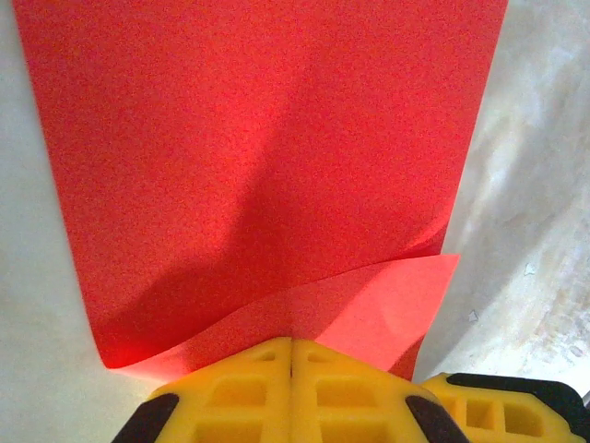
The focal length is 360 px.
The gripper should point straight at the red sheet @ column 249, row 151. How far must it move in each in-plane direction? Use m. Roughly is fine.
Left: 0.01 m / up: 0.05 m.
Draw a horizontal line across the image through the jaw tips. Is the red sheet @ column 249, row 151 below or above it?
Above.
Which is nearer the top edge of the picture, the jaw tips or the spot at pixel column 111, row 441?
The jaw tips.
